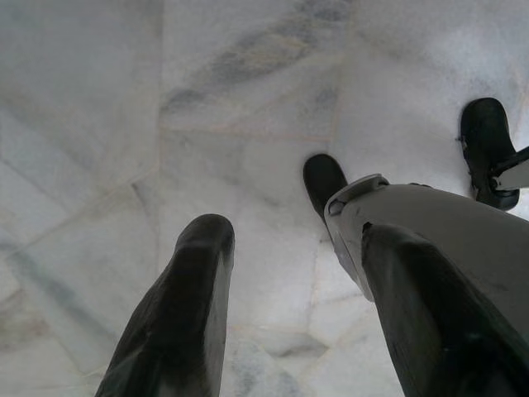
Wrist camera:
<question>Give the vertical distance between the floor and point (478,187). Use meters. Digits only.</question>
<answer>0.016</answer>
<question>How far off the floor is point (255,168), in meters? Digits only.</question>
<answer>0.000</answer>
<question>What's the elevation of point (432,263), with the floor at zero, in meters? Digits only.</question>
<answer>0.558</answer>
